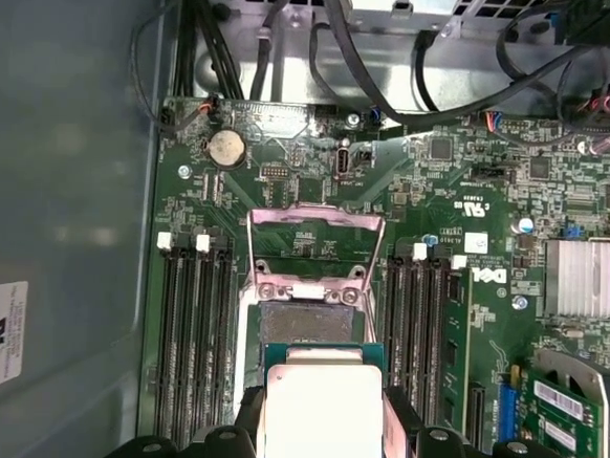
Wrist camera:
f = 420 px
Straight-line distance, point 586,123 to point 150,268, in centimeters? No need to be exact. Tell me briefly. Point 586,123 and point 150,268 sit about 26 cm from each other.
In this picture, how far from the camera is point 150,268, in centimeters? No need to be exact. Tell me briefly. Point 150,268 lies at roughly 23 cm from the camera.
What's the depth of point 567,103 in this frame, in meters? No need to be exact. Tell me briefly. Point 567,103 is at a depth of 0.25 m.
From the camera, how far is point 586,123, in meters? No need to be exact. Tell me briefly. The estimated depth of point 586,123 from the camera is 0.24 m.
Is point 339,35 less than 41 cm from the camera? yes
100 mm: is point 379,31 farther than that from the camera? yes
